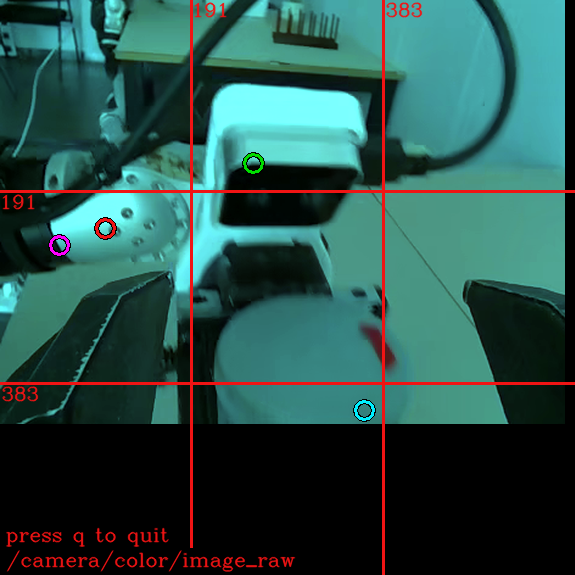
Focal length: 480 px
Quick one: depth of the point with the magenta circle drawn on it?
23.5 cm.

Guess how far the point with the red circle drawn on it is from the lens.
23.0 cm.

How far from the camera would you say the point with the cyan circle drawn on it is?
9.9 cm.

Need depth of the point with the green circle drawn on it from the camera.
13.4 cm.

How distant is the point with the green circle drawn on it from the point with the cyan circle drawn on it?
7.0 cm.

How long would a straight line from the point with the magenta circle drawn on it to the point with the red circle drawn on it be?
2.6 cm.

